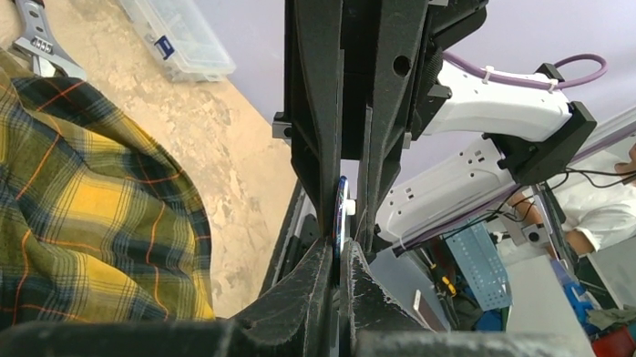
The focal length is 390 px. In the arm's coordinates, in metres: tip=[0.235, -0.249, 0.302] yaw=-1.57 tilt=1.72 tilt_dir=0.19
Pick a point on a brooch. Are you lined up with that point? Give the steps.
Brooch: at (341, 212)
Where the gripper would land if lowered vertically: below the picture
Error right in the picture ≈ -0.005 m
Error up in the picture ≈ 0.013 m
Picture right, in the arm's axes = (cos(yaw), sin(yaw)) = (cos(-1.57), sin(-1.57)) = (0.001, -1.000)
Picture up, in the arm's axes = (-sin(yaw), cos(yaw)) = (1.000, 0.001)
Move = error right * picture right + error up * picture up = -0.005 * (0.001, -1.000) + 0.013 * (1.000, 0.001) = (0.013, 0.005) m
Target = tip + move = (0.235, -0.249) + (0.013, 0.005) = (0.248, -0.244) m
Length of the move = sqrt(0.013^2 + 0.005^2) = 0.014 m
Lined up (within 0.02 m)? 0.014 < 0.02, so yes
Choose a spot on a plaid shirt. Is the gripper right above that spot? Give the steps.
Plaid shirt: at (67, 208)
Where the gripper would land if lowered vertically: below the picture
Error right in the picture ≈ -0.075 m
Error up in the picture ≈ 0.178 m
Picture right, in the arm's axes = (cos(yaw), sin(yaw)) = (cos(-1.57), sin(-1.57)) = (0.001, -1.000)
Picture up, in the arm's axes = (-sin(yaw), cos(yaw)) = (1.000, 0.001)
Move = error right * picture right + error up * picture up = -0.075 * (0.001, -1.000) + 0.178 * (1.000, 0.001) = (0.178, 0.075) m
Target = tip + move = (0.235, -0.249) + (0.178, 0.075) = (0.413, -0.174) m
Length of the move = sqrt(0.178^2 + 0.075^2) = 0.193 m
Lined up (within 0.02 m)? 0.193 >= 0.02, so no
